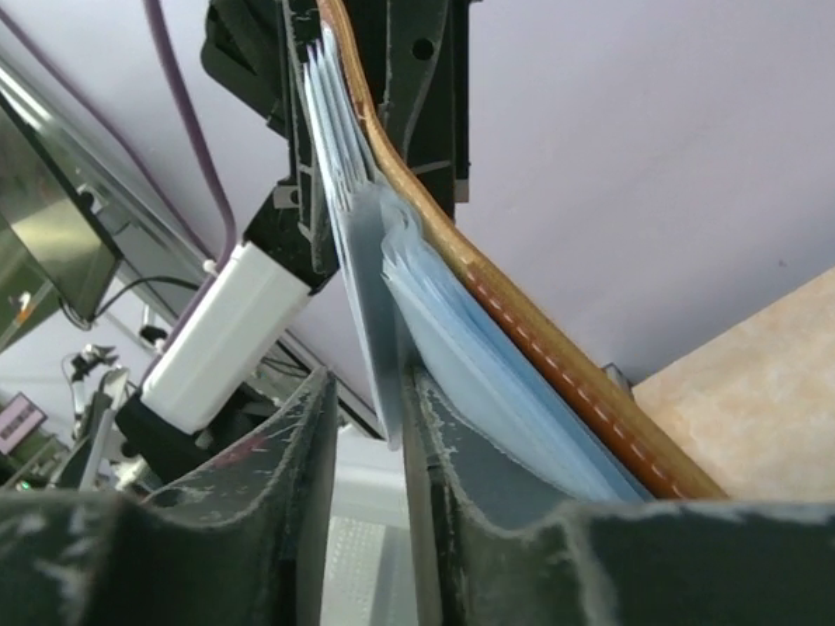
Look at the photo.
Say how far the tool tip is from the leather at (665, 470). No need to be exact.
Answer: 7 centimetres
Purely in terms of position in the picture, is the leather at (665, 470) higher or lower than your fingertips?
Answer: lower
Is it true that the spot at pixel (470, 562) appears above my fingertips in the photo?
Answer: no
